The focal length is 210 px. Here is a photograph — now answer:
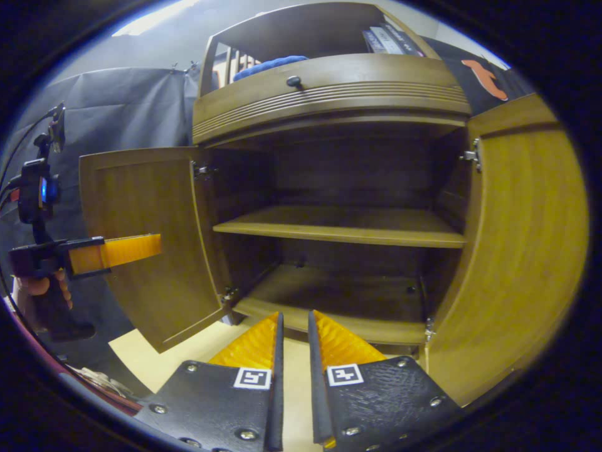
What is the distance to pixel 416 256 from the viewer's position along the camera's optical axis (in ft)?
1.966

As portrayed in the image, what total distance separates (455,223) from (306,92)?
1.217ft

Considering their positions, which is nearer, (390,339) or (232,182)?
(390,339)

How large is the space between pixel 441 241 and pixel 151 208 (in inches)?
20.40

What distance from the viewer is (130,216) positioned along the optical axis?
26.1 centimetres

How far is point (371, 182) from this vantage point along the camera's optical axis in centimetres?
56.8

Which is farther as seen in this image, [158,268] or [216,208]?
[216,208]

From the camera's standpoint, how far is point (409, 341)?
1.131 feet

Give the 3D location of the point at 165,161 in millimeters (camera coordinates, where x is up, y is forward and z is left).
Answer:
(149, 315, 268)

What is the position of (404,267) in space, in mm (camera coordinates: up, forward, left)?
(-161, 630, -368)

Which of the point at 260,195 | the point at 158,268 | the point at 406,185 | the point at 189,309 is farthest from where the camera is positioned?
the point at 260,195

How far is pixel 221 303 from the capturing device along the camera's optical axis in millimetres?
506

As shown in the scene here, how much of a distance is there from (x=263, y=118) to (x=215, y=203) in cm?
27.1

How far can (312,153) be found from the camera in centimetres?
61.3

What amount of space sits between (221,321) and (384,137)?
0.817 m

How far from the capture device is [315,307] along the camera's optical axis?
0.541m

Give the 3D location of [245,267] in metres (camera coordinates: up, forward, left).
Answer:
(-0.151, 0.620, 0.179)

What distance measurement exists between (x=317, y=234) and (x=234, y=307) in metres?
0.399

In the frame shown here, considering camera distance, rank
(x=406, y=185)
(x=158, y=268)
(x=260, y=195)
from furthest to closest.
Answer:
(x=260, y=195) > (x=406, y=185) > (x=158, y=268)

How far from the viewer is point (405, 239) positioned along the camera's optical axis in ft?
0.991

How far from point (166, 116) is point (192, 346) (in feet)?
3.466

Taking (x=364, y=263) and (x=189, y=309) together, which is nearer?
(x=189, y=309)

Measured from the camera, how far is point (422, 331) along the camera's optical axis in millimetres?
363
